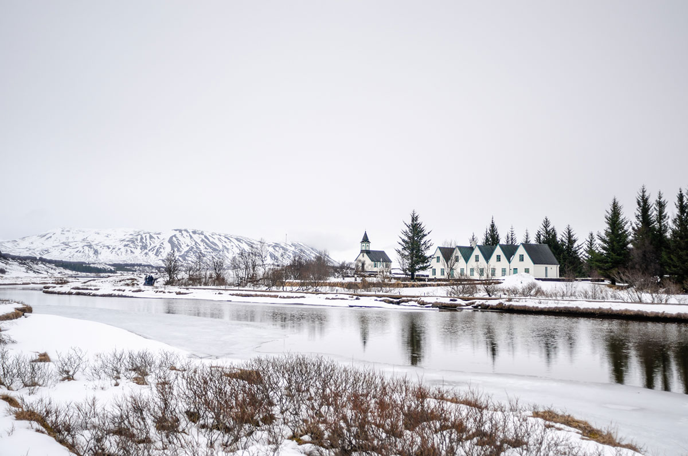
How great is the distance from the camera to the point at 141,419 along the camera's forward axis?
7.96m

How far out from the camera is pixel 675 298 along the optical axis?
37.8 metres

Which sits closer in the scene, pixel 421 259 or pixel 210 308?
pixel 210 308

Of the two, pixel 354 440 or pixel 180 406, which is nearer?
pixel 354 440

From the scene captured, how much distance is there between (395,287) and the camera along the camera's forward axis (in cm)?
5731

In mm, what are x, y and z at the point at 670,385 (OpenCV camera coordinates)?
(10571, 5086, 13602)

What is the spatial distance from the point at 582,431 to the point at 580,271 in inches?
3195

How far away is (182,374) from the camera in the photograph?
11.3m

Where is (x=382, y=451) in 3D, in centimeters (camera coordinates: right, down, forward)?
(58, 338, 636)

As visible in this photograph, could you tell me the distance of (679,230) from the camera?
44375 mm

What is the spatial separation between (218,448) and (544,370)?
13.5 meters

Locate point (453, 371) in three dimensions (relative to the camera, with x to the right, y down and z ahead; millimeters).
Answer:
(4059, 5320, 15531)

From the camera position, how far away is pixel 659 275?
166 feet

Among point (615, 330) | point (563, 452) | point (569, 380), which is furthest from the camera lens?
point (615, 330)

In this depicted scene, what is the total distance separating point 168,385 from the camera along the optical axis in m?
10.0

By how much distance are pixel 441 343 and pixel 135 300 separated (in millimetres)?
48251

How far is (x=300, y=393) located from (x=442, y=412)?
3.20 m

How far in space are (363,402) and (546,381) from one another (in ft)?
28.7

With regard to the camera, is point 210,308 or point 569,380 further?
point 210,308

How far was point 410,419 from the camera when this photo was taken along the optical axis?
7.80 m

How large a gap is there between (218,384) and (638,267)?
54745 mm

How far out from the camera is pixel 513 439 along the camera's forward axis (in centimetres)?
700

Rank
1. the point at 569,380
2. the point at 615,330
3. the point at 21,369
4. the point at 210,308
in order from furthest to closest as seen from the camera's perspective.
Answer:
the point at 210,308 → the point at 615,330 → the point at 569,380 → the point at 21,369
